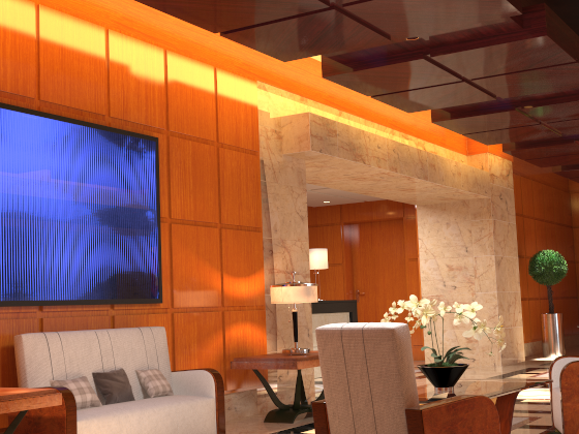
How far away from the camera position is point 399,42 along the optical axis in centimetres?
825

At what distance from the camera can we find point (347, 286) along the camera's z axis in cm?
1799

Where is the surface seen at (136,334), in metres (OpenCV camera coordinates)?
(-1.21, 0.93, 7.22)

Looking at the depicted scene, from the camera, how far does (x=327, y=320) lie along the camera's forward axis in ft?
46.2

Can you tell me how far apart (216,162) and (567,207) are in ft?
46.1

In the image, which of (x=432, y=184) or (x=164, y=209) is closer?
(x=164, y=209)

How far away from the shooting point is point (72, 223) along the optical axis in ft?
22.9

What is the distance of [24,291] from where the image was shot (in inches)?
256

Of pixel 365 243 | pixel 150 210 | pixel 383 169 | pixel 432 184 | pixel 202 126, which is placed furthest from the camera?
pixel 365 243

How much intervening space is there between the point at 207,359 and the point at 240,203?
5.41 feet

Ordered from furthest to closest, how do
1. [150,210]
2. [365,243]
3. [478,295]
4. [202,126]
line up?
1. [365,243]
2. [478,295]
3. [202,126]
4. [150,210]

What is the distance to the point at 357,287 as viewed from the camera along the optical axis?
18179mm

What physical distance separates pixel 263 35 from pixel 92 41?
1401 millimetres

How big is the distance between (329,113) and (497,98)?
6.49 ft

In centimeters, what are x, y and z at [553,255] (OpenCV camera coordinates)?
(479, 70, 1690)

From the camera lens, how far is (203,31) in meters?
8.91

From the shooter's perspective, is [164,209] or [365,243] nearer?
[164,209]

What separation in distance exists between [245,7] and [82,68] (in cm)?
148

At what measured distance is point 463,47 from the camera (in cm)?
827

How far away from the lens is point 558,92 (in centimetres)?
1055

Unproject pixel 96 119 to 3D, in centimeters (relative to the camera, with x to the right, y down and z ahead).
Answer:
(-157, -80, 741)

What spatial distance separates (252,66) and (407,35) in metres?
2.39

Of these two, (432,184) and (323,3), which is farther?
(432,184)
